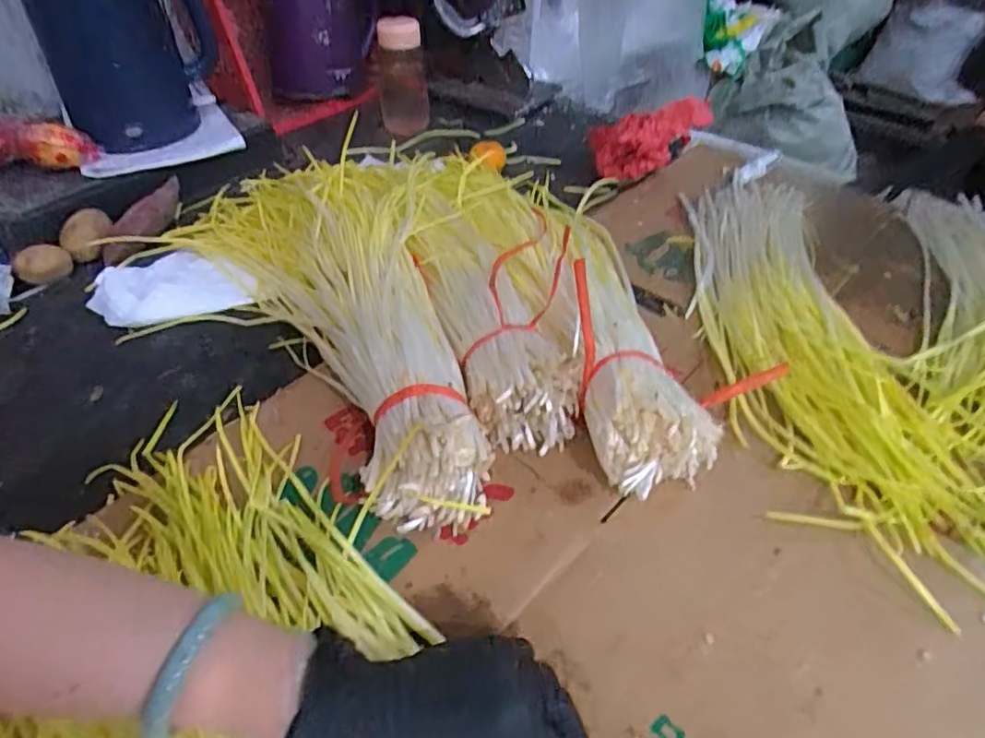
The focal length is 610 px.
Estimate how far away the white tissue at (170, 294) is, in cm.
66.4
